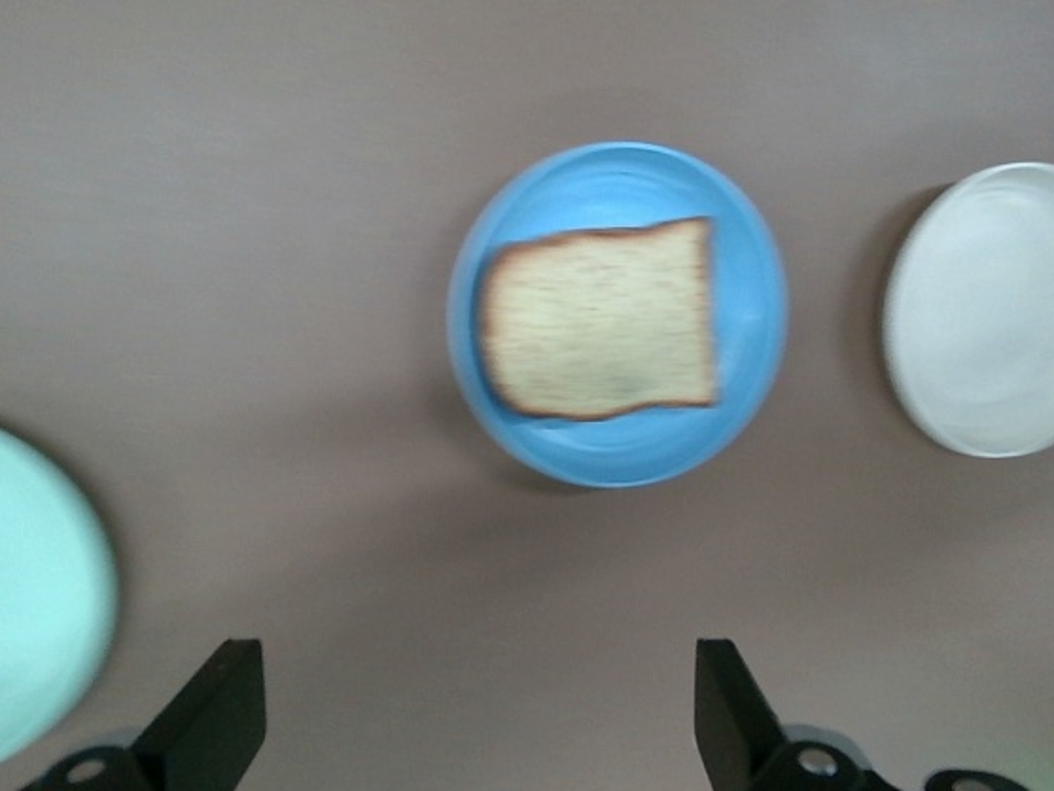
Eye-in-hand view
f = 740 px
The blue plate seen at [608, 184] has a width of 20.5 centimeters.
The bread slice seen at [595, 316] measures 13.7 centimeters across.
The camera is separated from the bread slice seen at [595, 316] by 41.4 centimeters.
The blue plate seen at [608, 184] lies at roughly 42.6 centimeters from the camera.
